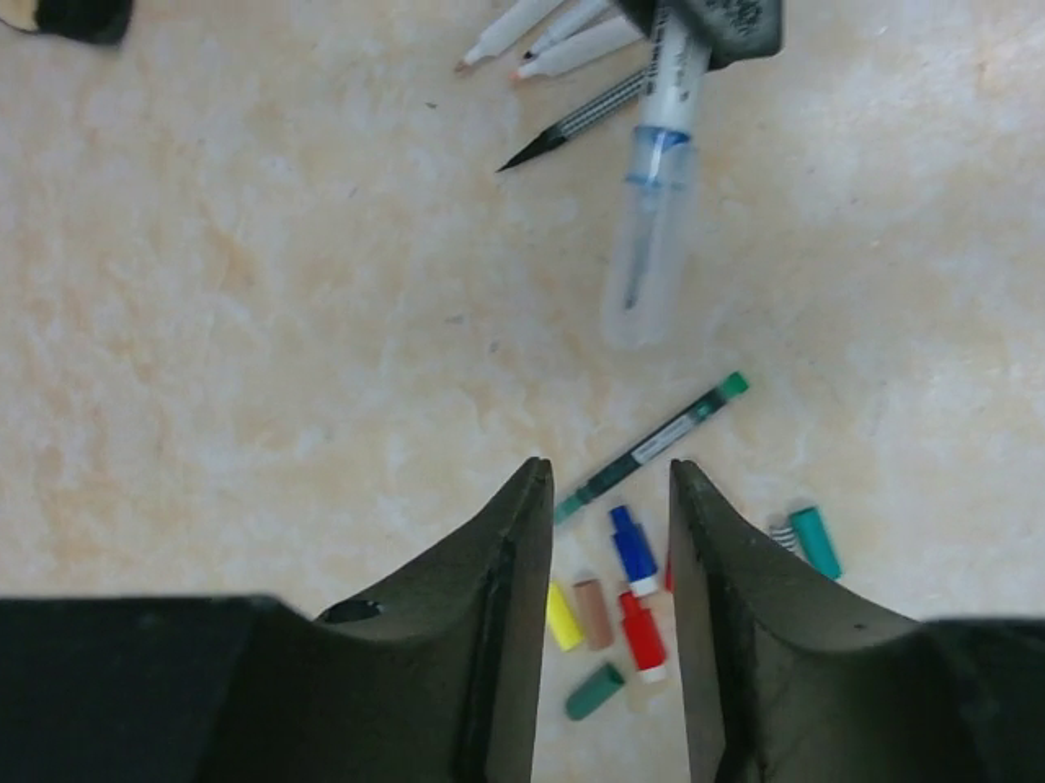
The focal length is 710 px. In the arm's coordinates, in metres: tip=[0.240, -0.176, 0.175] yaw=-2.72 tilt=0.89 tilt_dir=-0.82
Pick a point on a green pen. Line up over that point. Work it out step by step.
Green pen: at (717, 398)
Where the gripper would land: (754, 419)
Error right in the image ≈ -0.014 m
Error up in the image ≈ 0.010 m
Image right, in the arm's axes = (cos(yaw), sin(yaw)) = (cos(-2.72), sin(-2.72)) = (-0.912, -0.409)
Image up, in the arm's axes = (-sin(yaw), cos(yaw)) = (0.409, -0.912)
Move = error right × image right + error up × image up = -0.014 × (-0.912, -0.409) + 0.010 × (0.409, -0.912) = (0.017, -0.003) m
New position = tip + move = (0.240, -0.176) + (0.017, -0.003) = (0.257, -0.179) m
Distance to move = √(0.017² + (-0.003)²) = 0.017 m
Lined up to begin with (within 0.02 m)? 0.017 < 0.02, so yes
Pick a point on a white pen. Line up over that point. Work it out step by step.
White pen: at (596, 41)
Where the gripper would land: (754, 419)
Error right in the image ≈ -0.071 m
Error up in the image ≈ 0.169 m
Image right, in the arm's axes = (cos(yaw), sin(yaw)) = (cos(-2.72), sin(-2.72)) = (-0.912, -0.409)
Image up, in the arm's axes = (-sin(yaw), cos(yaw)) = (0.409, -0.912)
Move = error right × image right + error up × image up = -0.071 × (-0.912, -0.409) + 0.169 × (0.409, -0.912) = (0.134, -0.125) m
New position = tip + move = (0.240, -0.176) + (0.134, -0.125) = (0.374, -0.301) m
Distance to move = √(0.134² + (-0.125)²) = 0.183 m
Lined up to begin with (within 0.02 m)? 0.183 ≥ 0.02, so no
